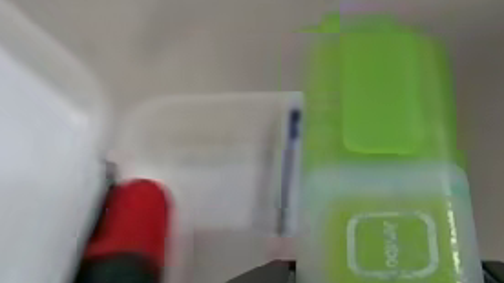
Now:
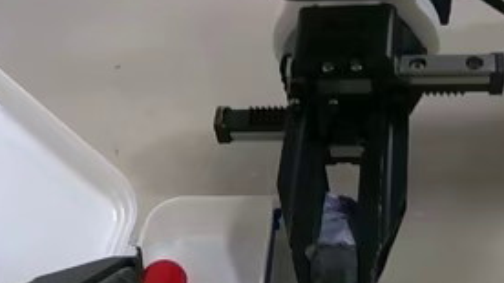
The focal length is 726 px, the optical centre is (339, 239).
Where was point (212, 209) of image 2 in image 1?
[210, 113]
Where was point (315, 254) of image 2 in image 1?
moved
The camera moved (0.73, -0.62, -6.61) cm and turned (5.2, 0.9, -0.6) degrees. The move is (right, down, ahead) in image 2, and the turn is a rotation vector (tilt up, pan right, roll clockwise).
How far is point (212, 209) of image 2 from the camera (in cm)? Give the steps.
In image 1: (210, 113)
Lens distortion: small
Corrected for the turn = (210, 113) rotated by (-5.2, -0.9, 0.6) degrees = (201, 178)
Disparity in y = 178 - 209 = -31 px
Pixels from centre = 178 - 239 = -61 px
Depth = (focal length * move down - pixels from centre * move ahead) / disparity = (726 * (-0.62) - (-61) * (-6.61)) / (-31) = (-450.12 - 403.21) / (-31) = -853.33 / (-31) = 27.5 cm
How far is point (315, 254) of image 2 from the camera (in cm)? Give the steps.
In image 1: it moved, so can't triangulate
Estimated depth ~ 23.8 cm
